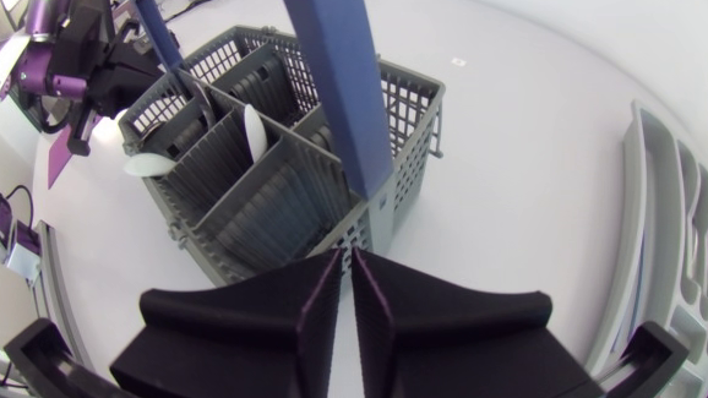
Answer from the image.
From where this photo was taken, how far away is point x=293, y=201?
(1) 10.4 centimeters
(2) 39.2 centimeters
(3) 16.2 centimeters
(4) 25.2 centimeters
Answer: (3) 16.2 centimeters
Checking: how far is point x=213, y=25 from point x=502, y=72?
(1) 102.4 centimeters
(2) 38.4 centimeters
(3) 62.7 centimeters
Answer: (3) 62.7 centimeters
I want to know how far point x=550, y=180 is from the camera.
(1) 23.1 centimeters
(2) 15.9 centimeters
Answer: (1) 23.1 centimeters
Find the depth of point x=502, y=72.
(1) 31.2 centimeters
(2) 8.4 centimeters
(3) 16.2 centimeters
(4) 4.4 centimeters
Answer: (1) 31.2 centimeters
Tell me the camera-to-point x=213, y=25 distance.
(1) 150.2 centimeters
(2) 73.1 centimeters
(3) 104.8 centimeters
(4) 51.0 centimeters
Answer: (4) 51.0 centimeters
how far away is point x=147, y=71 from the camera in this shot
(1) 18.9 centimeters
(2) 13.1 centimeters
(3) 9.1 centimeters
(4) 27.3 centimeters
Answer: (1) 18.9 centimeters
